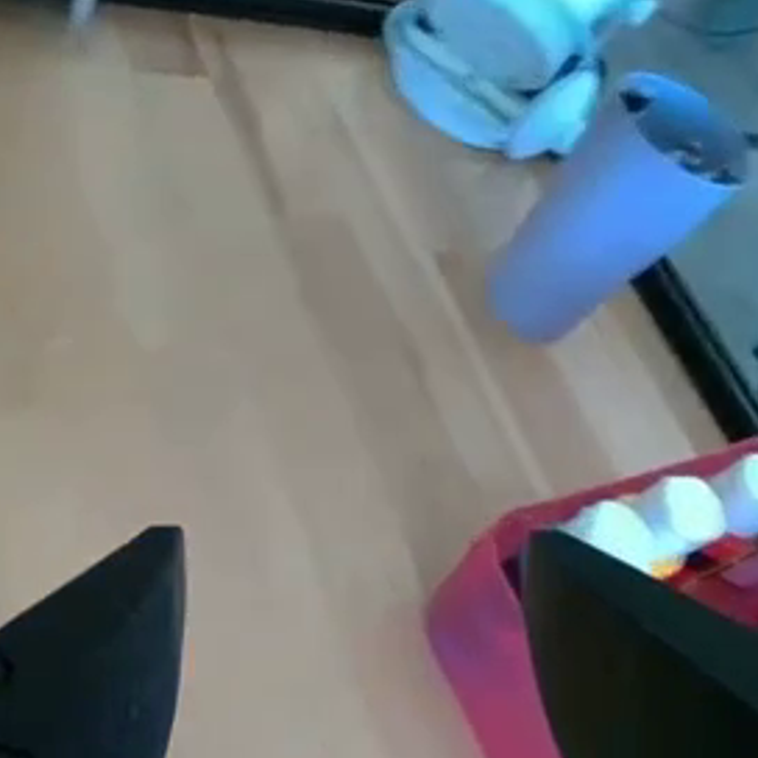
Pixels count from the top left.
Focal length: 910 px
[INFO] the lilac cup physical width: 6.7 cm
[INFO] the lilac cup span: 14.6 cm
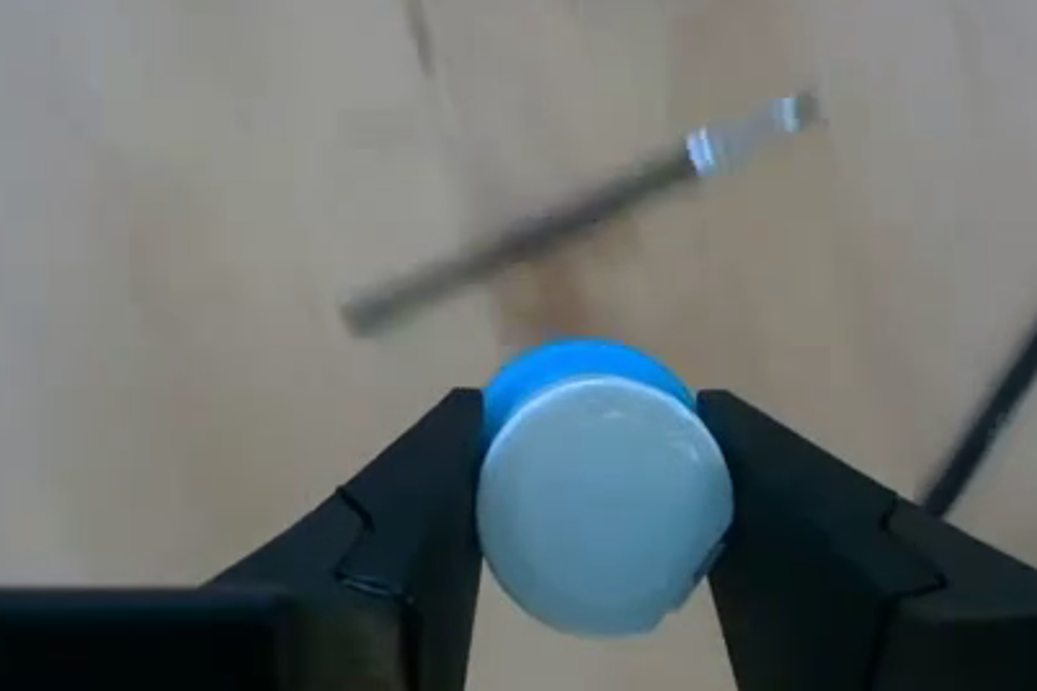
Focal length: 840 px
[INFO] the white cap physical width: 2.5 cm
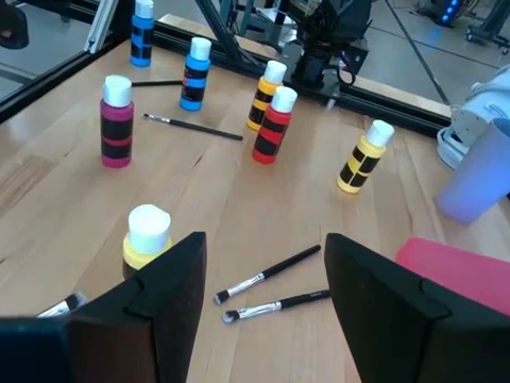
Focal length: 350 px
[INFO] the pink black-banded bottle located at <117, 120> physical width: 3.3 cm
